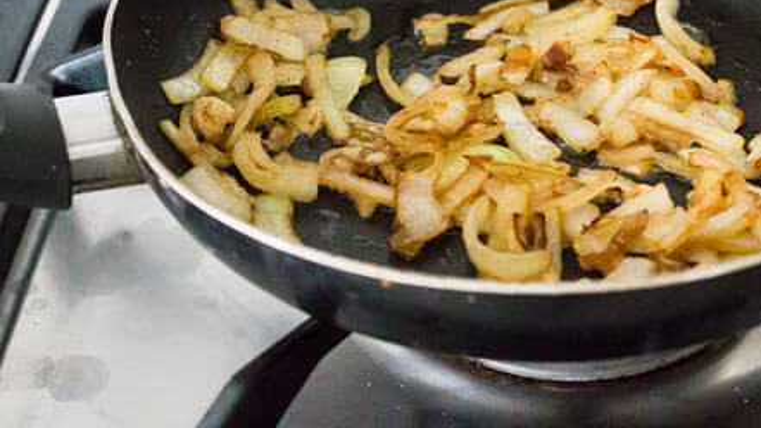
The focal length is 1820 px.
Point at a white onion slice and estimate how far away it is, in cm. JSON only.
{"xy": [523, 130], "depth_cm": 56.3}
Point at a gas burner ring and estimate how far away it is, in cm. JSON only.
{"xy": [591, 366], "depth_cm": 49.6}
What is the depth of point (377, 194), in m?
0.531
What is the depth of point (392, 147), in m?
0.551
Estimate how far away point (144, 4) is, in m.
0.558
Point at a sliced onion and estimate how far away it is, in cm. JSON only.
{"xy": [689, 125], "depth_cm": 55.8}
